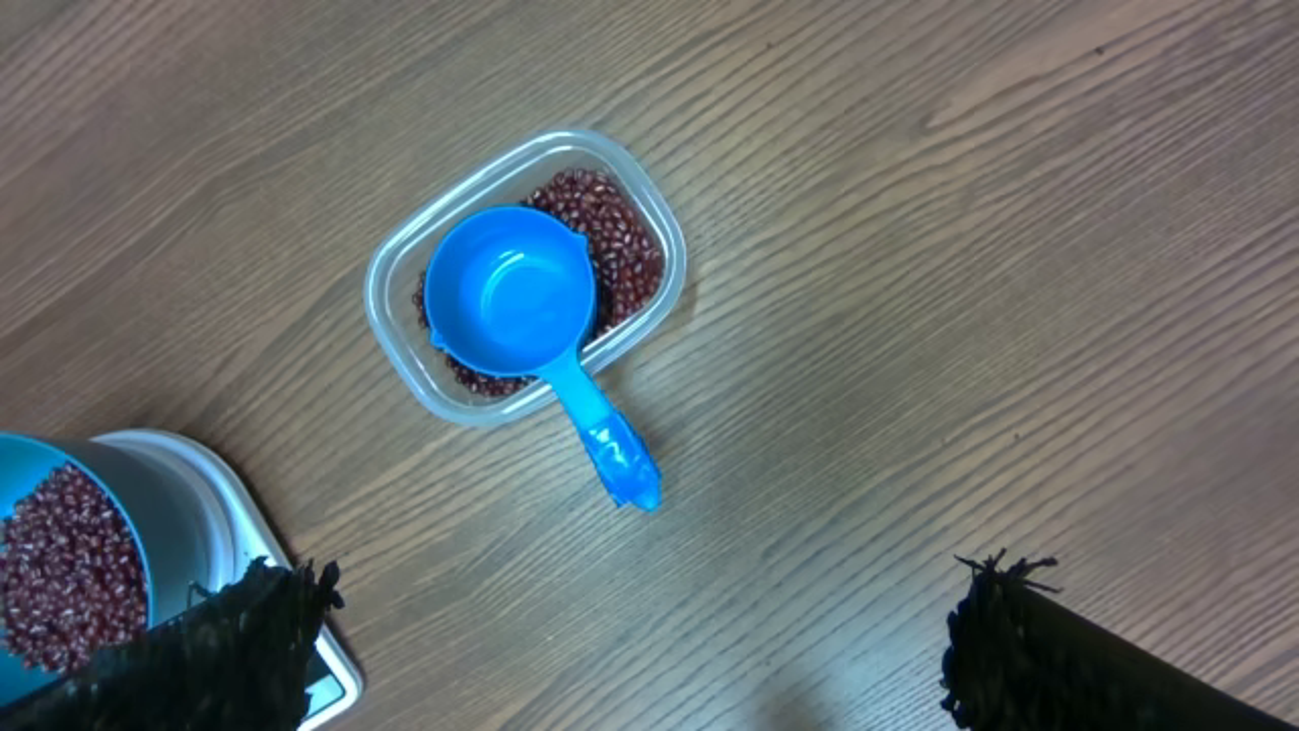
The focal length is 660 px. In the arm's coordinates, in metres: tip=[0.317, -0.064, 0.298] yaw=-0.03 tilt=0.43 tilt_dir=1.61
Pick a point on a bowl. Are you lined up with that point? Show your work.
Bowl: at (516, 173)
Where the gripper would land: (662, 421)
Offset right in the picture ≈ -0.078 m
Offset up in the picture ≈ 0.136 m
Picture right, in the arm's axes = (cos(yaw), sin(yaw)) = (cos(-0.03), sin(-0.03)) = (1.000, -0.030)
Picture up, in the arm's axes = (-sin(yaw), cos(yaw)) = (0.030, 1.000)
Move = offset right × picture right + offset up × picture up = -0.078 × (1.000, -0.030) + 0.136 × (0.030, 1.000) = (-0.074, 0.138) m
Goal = tip + move = (0.317, -0.064) + (-0.074, 0.138) = (0.243, 0.074) m
Length of the move = √((-0.074)² + 0.138²) = 0.157 m
Lined up (within 0.02 m)? 0.157 ≥ 0.02, so no
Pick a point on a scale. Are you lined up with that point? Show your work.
Scale: at (240, 539)
Where the gripper would land: (662, 421)
Offset right in the picture ≈ -0.255 m
Offset up in the picture ≈ -0.073 m
Picture right, in the arm's axes = (cos(yaw), sin(yaw)) = (cos(-0.03), sin(-0.03)) = (1.000, -0.030)
Picture up, in the arm's axes = (-sin(yaw), cos(yaw)) = (0.030, 1.000)
Move = offset right × picture right + offset up × picture up = -0.255 × (1.000, -0.030) + (-0.073) × (0.030, 1.000) = (-0.257, -0.065) m
Goal = tip + move = (0.317, -0.064) + (-0.257, -0.065) = (0.060, -0.129) m
Length of the move = √((-0.257)² + (-0.065)²) = 0.265 m
Lined up (within 0.02 m)? 0.265 ≥ 0.02, so no
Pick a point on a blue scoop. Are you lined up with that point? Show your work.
Blue scoop: at (512, 277)
Where the gripper would land: (662, 421)
Offset right in the picture ≈ -0.087 m
Offset up in the picture ≈ 0.084 m
Picture right, in the arm's axes = (cos(yaw), sin(yaw)) = (cos(-0.03), sin(-0.03)) = (1.000, -0.030)
Picture up, in the arm's axes = (-sin(yaw), cos(yaw)) = (0.030, 1.000)
Move = offset right × picture right + offset up × picture up = -0.087 × (1.000, -0.030) + 0.084 × (0.030, 1.000) = (-0.084, 0.087) m
Goal = tip + move = (0.317, -0.064) + (-0.084, 0.087) = (0.233, 0.023) m
Length of the move = √((-0.084)² + 0.087²) = 0.121 m
Lined up (within 0.02 m)? 0.121 ≥ 0.02, so no
